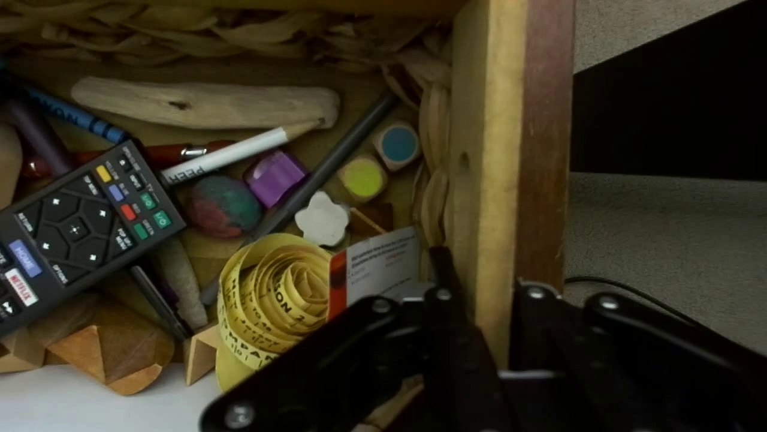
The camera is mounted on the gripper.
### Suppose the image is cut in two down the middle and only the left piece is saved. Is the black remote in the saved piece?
Yes.

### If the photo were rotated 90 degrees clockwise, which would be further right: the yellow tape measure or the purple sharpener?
The purple sharpener.

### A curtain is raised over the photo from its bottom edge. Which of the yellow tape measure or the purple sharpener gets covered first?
The yellow tape measure.

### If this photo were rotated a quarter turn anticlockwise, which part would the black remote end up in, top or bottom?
Bottom.

